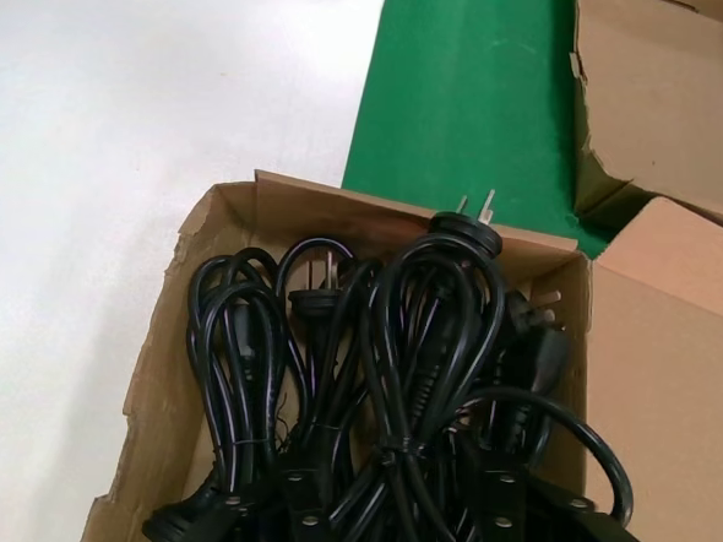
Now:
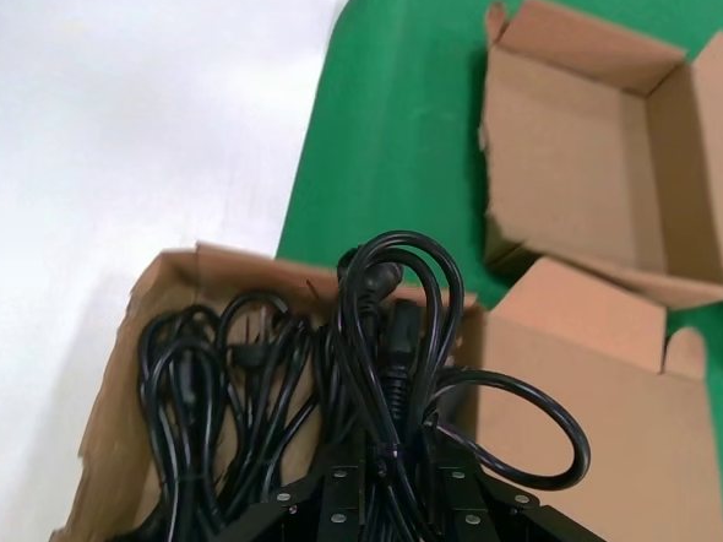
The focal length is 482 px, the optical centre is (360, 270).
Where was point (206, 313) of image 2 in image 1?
[263, 258]
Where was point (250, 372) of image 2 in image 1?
[314, 324]
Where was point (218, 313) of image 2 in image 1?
[277, 259]
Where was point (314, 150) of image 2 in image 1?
[378, 83]
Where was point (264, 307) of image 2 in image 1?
[329, 252]
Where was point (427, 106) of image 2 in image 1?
[503, 36]
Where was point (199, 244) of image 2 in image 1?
[257, 175]
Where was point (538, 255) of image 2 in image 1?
[650, 196]
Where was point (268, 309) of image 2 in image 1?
[334, 255]
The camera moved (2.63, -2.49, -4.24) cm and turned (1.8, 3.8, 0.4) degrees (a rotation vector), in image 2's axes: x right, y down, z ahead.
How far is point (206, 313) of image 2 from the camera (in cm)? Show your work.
In image 1: (263, 258)
Lens distortion: small
With the camera's turn undone = (263, 258) rotated by (-1.8, -3.8, -0.4) degrees = (229, 274)
Shift in y = 274 - 313 = -39 px
Pixels from centre = 274 - 270 = 4 px
Depth = (focal length · move down - pixels from centre · move ahead) / shift = (482 · (-2.49) - 4 · (-4.24)) / (-39) = (-1200.18 - (-16.96)) / (-39) = -1183.22 / (-39) = 30.3 cm
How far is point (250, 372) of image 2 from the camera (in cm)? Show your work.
In image 1: (314, 324)
Lens distortion: small
With the camera's turn undone = (314, 324) rotated by (-1.8, -3.8, -0.4) degrees = (282, 340)
Shift in x = 282 - 250 = 32 px
Pixels from centre = 282 - 360 = -78 px
Depth = (focal length · move right - pixels from centre · move ahead) / shift = (482 · 2.63 - (-78) · (-4.24)) / 32 = (1267.66 - 330.72) / 32 = 936.94 / 32 = 29.3 cm
